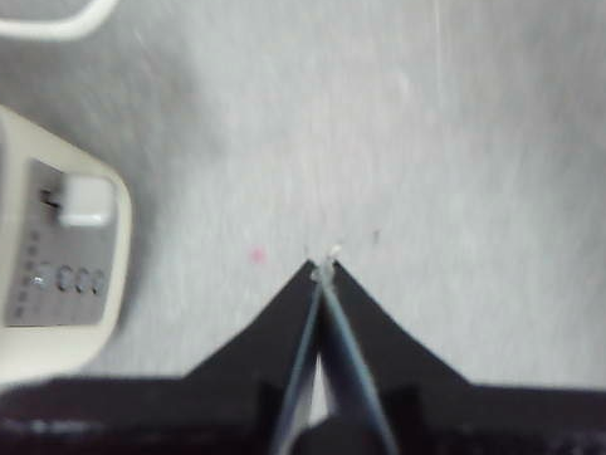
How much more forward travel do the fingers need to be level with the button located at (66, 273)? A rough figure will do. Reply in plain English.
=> The fingertips would draw even with the button located at (66, 273) after a forward move of 0.15 m.
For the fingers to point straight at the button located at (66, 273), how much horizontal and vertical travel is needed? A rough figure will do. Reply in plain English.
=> To line the gripper up with the button located at (66, 273), it should move 0.14 m to the left and 0.10 m down.
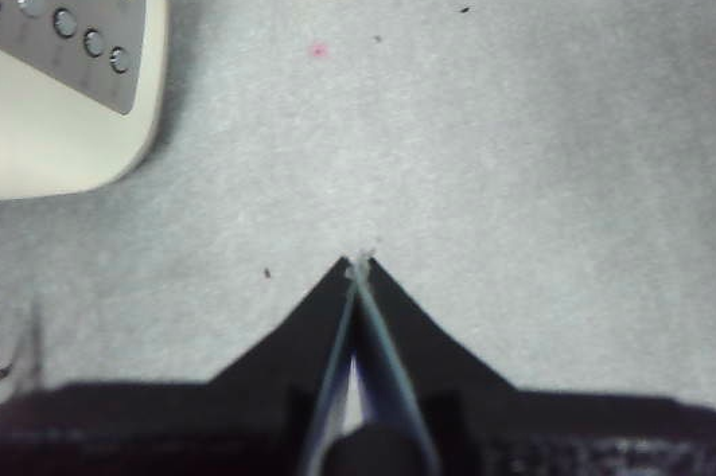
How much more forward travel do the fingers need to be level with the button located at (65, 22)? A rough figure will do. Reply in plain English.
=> The fingertips would draw even with the button located at (65, 22) after a forward move of 0.16 m.
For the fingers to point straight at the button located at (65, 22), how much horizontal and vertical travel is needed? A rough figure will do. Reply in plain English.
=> To line the gripper up with the button located at (65, 22), it should move 0.14 m to the left and 0.03 m up.
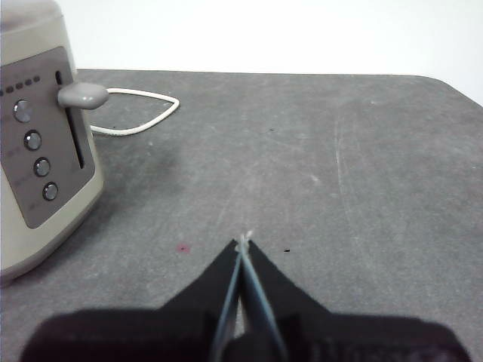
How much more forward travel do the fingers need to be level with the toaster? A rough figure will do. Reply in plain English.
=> The fingertips would draw even with the toaster after a forward move of 0.12 m.
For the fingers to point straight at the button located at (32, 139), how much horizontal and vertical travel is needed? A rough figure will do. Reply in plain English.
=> To line the gripper up with the button located at (32, 139), it should move 0.14 m to the left and 0.02 m up.
